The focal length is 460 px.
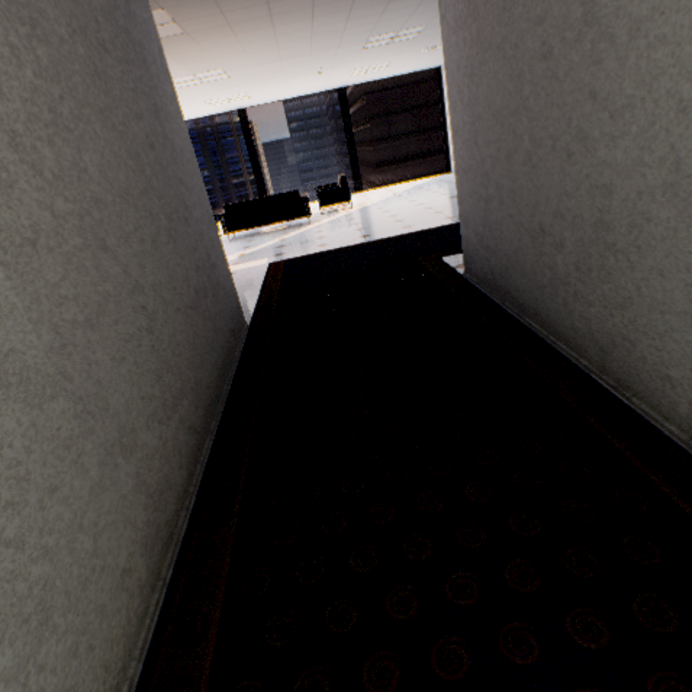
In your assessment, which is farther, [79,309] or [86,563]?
[79,309]

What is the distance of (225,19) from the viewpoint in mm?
5238

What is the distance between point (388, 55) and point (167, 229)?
9133mm

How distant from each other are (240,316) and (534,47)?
312 cm

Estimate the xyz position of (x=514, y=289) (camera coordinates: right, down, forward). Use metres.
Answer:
(1.30, -0.44, 3.59)

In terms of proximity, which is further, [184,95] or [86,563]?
[184,95]

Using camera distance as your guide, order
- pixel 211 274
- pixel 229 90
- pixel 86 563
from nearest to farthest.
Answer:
1. pixel 86 563
2. pixel 211 274
3. pixel 229 90

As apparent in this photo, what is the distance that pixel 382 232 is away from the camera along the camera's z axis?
7977 mm

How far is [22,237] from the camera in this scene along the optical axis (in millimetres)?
1488

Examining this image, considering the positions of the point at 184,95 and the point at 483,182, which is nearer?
the point at 483,182

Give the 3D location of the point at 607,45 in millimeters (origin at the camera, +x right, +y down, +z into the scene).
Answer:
(1122, -1291, 1991)

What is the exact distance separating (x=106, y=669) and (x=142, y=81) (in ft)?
10.6

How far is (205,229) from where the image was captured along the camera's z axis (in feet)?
12.6

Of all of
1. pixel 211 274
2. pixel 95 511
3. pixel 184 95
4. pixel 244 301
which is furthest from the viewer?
pixel 184 95

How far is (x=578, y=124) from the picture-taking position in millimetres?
2316

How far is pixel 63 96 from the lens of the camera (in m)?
1.95

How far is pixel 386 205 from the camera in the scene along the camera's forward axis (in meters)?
11.0

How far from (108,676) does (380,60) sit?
38.1 ft

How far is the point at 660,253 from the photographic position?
1933 millimetres

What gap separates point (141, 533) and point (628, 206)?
8.14ft

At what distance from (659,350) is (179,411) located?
234cm

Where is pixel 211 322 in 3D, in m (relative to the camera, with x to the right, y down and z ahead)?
(-0.99, -0.17, 3.43)

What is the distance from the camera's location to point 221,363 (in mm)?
3462
